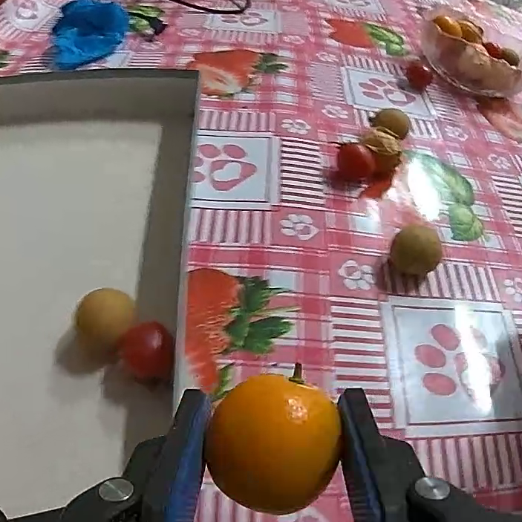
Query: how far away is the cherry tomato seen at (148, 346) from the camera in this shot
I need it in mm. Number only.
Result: 167
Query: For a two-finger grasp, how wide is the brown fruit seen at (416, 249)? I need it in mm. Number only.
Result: 27
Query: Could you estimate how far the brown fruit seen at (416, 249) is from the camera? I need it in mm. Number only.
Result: 216
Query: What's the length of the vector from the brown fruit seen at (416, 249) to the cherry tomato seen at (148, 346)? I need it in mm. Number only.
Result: 134
